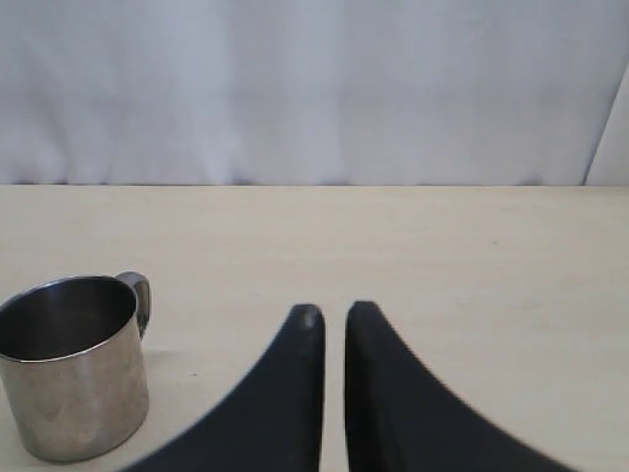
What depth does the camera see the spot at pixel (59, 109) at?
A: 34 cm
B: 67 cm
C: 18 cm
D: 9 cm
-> B
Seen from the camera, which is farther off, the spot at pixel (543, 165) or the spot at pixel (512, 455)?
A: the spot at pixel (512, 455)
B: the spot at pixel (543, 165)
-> B
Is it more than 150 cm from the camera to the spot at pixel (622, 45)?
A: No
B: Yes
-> A
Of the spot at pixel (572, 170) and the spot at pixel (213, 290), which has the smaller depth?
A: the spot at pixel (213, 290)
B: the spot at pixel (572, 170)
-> A
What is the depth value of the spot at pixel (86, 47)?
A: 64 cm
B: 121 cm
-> A
